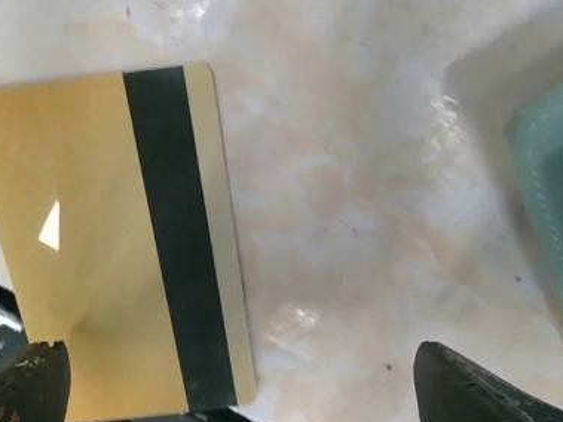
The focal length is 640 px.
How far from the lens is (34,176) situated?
0.141 metres

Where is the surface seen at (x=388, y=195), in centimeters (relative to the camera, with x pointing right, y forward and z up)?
(2.4, 14.6, 0.3)

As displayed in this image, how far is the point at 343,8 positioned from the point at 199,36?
1.16 inches

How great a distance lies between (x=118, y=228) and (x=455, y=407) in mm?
82

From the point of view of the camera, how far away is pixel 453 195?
147 millimetres

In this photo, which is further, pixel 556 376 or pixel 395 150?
pixel 556 376

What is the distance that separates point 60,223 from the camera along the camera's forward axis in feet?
0.477

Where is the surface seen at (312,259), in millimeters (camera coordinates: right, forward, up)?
(7, 151, -11)

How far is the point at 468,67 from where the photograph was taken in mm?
137

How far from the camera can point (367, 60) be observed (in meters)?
0.136

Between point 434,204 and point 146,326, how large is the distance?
0.243ft

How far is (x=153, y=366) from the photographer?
0.159 m

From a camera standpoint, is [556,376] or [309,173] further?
[556,376]

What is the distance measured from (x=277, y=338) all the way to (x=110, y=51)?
7.7cm

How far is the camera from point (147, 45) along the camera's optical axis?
13.3 centimetres

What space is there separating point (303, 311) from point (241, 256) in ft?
0.069

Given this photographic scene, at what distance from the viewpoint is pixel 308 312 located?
0.156 m

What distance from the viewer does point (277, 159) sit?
14.2 cm

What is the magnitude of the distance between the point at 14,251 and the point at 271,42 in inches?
2.97

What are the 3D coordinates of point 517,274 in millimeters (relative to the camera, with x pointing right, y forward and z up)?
(56, 154, -15)
